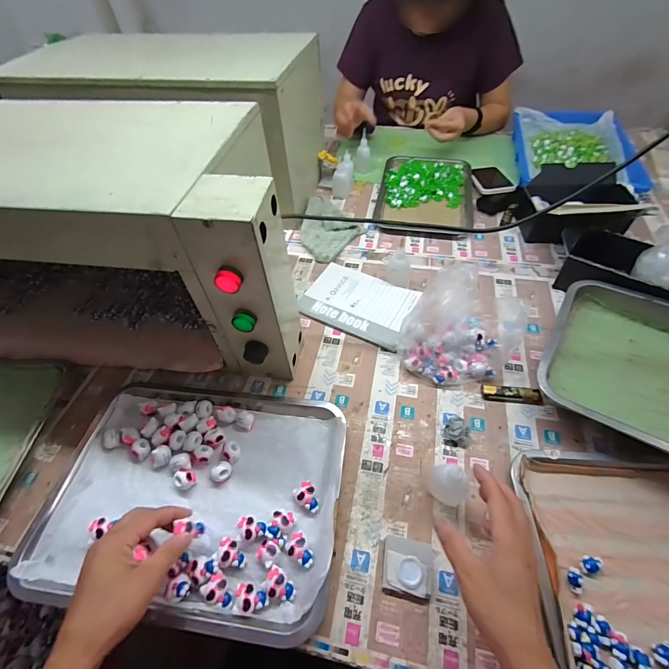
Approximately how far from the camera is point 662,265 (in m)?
0.504

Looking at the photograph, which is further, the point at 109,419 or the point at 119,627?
the point at 109,419

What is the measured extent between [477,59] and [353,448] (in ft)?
3.314

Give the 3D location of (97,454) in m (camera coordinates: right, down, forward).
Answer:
(-0.315, 0.159, 0.464)

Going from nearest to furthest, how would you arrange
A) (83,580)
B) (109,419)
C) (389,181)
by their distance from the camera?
(83,580), (109,419), (389,181)

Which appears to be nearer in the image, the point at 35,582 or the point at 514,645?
the point at 514,645

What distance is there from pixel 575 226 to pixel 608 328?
0.196 meters

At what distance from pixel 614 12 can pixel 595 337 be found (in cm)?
181.2

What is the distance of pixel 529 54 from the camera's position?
1735 millimetres

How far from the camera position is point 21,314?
0.635 metres

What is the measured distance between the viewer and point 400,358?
1.806ft

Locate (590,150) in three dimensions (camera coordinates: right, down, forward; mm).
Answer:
(616, -443, 838)

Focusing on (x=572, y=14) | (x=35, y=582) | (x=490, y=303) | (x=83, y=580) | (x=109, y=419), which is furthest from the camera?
(x=572, y=14)

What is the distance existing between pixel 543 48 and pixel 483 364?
201.6cm

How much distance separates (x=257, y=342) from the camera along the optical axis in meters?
0.470

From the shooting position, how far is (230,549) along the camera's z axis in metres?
0.378

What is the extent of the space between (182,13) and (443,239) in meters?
2.146

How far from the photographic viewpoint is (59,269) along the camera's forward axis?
67.5 centimetres

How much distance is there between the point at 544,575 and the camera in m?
0.356

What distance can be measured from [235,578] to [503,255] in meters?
0.684

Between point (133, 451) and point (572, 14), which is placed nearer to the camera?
point (133, 451)

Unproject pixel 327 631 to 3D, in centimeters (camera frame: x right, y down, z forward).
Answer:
(-0.7, 29.8, 35.0)

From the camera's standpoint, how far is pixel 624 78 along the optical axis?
58.52 inches
